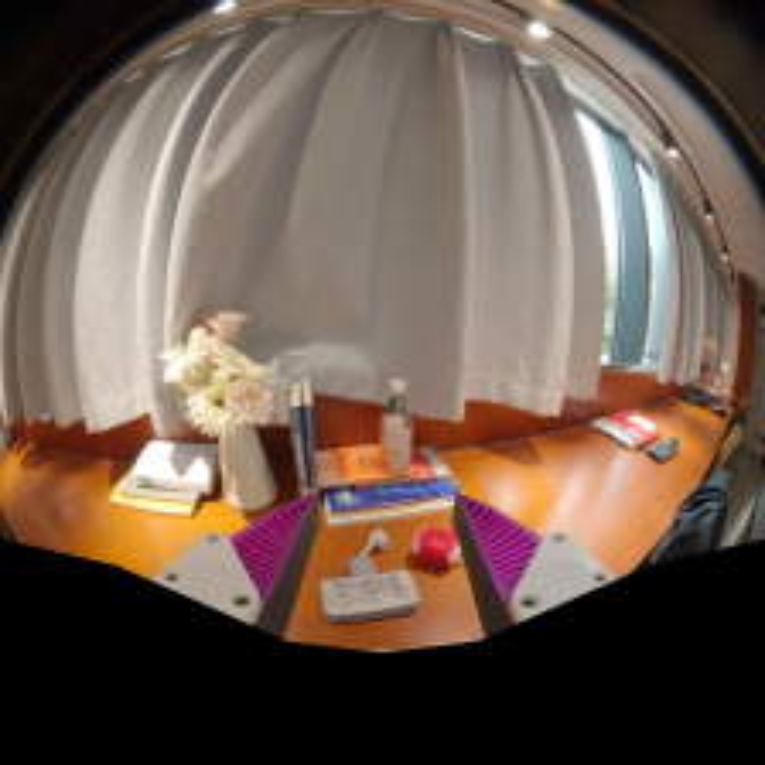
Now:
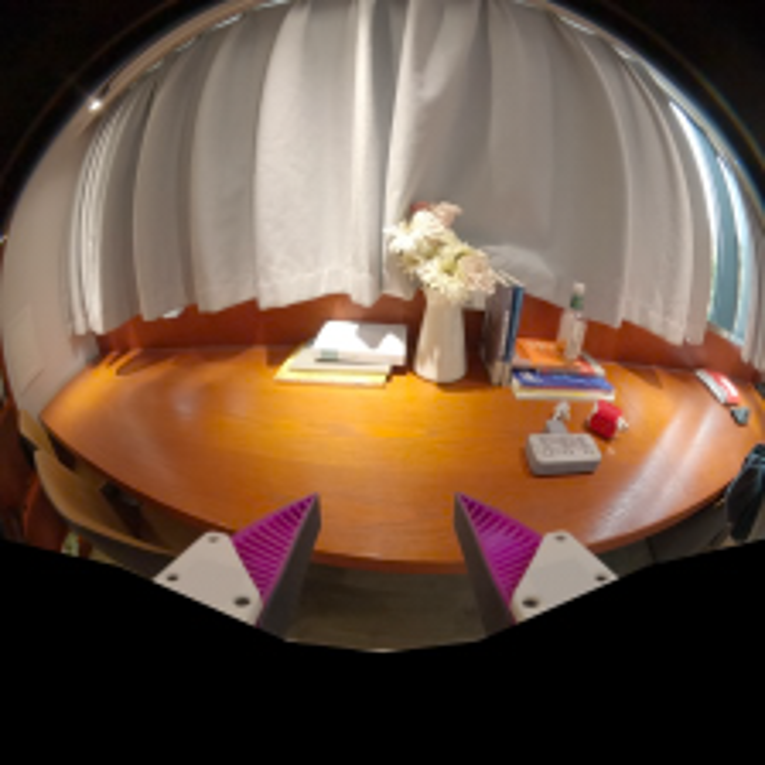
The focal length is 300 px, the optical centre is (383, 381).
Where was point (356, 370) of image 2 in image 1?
[168, 498]
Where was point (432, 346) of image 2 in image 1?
[230, 474]
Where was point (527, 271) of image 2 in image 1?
[339, 372]
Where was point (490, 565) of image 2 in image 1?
on the gripper
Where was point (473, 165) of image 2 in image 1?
[271, 255]
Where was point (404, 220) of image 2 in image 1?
[180, 341]
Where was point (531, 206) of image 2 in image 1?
[342, 293]
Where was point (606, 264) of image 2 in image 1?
[437, 349]
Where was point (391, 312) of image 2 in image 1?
hidden
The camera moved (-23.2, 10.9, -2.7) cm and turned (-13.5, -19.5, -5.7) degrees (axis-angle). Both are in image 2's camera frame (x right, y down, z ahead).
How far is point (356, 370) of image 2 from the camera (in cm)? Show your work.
In image 1: (168, 498)
Lens distortion: too large to triangulate
Depth ≈ 69.6 cm
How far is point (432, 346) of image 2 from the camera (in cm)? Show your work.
In image 1: (230, 474)
Lens distortion: too large to triangulate
Depth ≈ 66.0 cm
